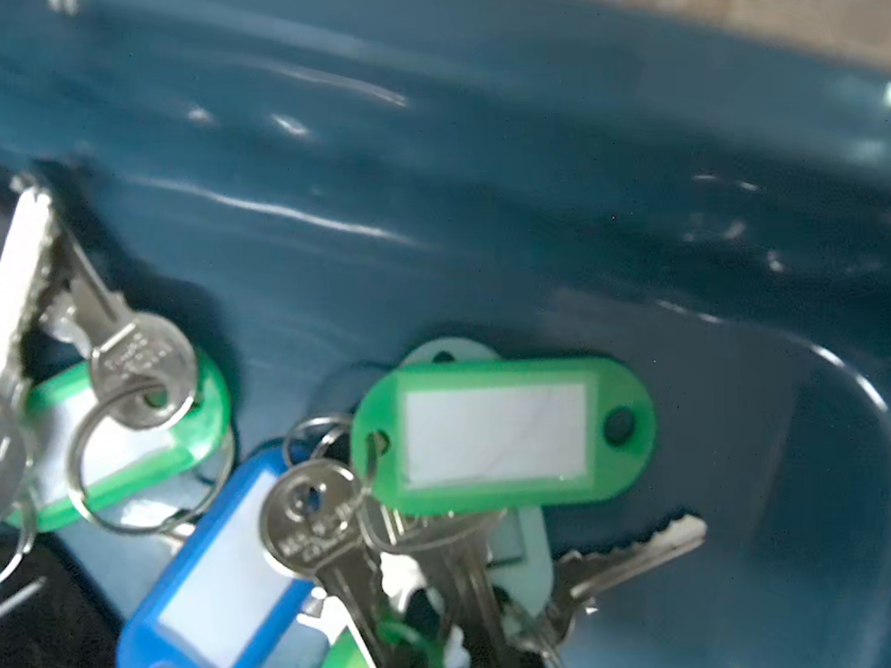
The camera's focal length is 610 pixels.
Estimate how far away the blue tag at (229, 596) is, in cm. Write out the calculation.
Real span ~ 2.2 cm
Edges: (175, 558), (282, 634)
Span in pixels = sqrt((282 - 175)**2 + (634 - 558)**2) = 131 px
Distance = focal length * real span / span in pixels = 610 * 2.2 / 131 = 10.2 cm
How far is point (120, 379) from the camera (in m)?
0.099
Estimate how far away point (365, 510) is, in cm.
9.7
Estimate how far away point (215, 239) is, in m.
0.100
